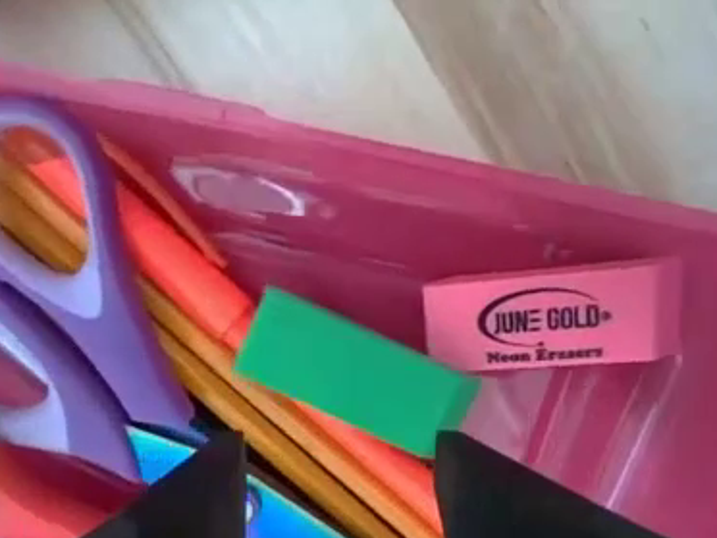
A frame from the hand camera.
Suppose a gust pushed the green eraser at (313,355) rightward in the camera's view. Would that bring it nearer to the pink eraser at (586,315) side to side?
yes
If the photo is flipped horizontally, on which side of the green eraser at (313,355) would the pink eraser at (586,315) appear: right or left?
left
